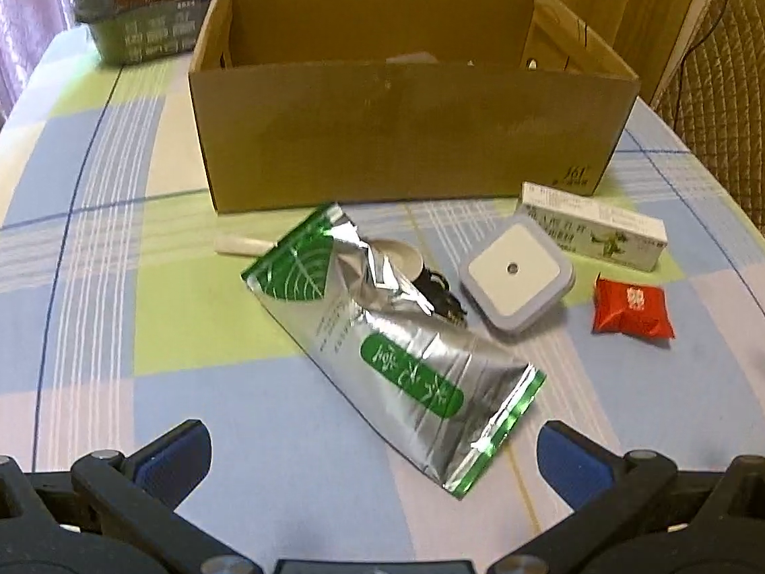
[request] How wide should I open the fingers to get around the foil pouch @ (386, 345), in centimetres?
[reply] Somewhere near 7.9 cm.
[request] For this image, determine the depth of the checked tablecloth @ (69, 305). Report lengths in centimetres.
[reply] Close to 31.9 cm.
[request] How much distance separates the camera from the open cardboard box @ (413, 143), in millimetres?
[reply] The depth is 354 mm.
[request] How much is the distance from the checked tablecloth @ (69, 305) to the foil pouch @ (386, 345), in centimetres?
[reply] Straight line: 23.6 cm.
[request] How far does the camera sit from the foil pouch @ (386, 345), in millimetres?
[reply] The camera is 268 mm from the foil pouch @ (386, 345).
